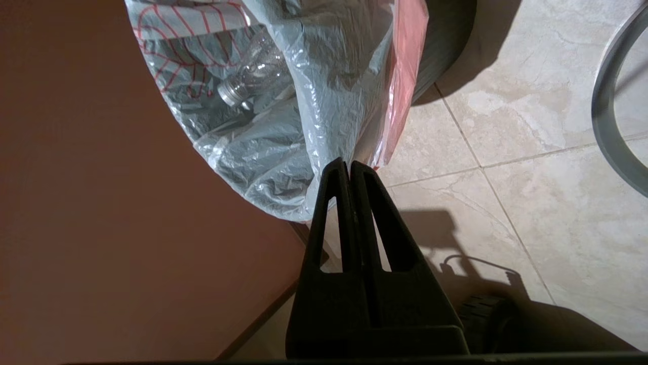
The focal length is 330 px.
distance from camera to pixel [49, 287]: 0.673 m.
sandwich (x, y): No sandwich in this image.
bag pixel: [328, 101]
